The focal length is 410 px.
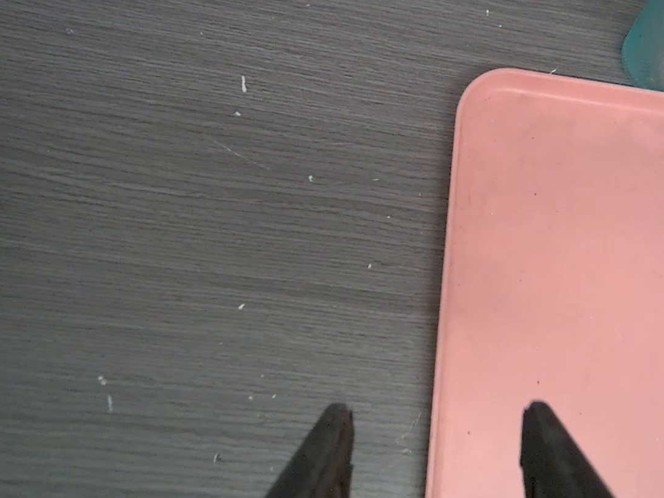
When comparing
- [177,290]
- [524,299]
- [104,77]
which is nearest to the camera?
[524,299]

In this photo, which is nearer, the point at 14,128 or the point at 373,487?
the point at 373,487

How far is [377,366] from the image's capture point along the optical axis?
22.6 centimetres

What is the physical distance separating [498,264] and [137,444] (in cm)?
19.7

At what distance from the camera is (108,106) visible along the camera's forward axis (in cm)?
26.1

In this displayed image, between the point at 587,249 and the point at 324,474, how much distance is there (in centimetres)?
20.5

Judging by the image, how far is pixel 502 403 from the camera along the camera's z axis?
215mm

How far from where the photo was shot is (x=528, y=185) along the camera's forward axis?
225mm

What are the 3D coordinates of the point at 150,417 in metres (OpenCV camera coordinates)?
(-0.081, 0.073, 0.237)

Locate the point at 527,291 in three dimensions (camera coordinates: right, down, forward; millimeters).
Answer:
(111, 23, 219)

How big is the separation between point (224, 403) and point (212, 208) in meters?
0.094

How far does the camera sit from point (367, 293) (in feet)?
0.759

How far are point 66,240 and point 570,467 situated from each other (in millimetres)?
256

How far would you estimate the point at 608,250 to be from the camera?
215 mm

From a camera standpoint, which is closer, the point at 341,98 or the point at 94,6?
the point at 341,98

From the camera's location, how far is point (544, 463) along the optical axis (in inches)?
2.91

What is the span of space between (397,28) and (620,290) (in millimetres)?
204

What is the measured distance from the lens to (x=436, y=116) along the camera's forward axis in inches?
9.42

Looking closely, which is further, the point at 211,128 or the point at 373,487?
the point at 211,128

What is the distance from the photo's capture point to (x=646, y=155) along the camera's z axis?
0.716ft

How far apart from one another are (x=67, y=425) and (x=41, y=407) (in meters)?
0.015

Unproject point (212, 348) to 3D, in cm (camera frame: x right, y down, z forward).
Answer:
(-5.5, 4.5, 23.8)

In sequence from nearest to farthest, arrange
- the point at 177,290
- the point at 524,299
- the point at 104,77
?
the point at 524,299 → the point at 177,290 → the point at 104,77
